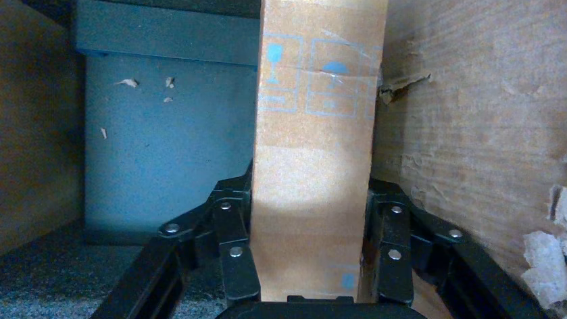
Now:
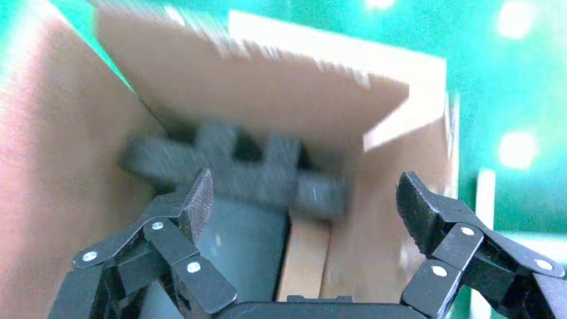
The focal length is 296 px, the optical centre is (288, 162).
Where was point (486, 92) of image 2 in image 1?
out of view
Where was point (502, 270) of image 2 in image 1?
on the gripper
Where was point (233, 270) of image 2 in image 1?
[198, 148]
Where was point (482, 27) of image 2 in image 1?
out of view
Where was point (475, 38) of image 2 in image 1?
out of view
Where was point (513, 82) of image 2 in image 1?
out of view
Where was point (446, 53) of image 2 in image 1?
out of view
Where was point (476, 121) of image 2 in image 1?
out of view
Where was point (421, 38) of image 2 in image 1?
out of view
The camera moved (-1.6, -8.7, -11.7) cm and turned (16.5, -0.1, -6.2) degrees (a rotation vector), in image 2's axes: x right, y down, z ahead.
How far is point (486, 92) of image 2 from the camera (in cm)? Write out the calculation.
Same point in image 1: out of view, so can't triangulate
Estimated depth ≈ 49.6 cm
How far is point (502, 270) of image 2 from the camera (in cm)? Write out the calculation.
Same point in image 1: it moves with the camera, so can't triangulate
Estimated depth ≈ 9.2 cm
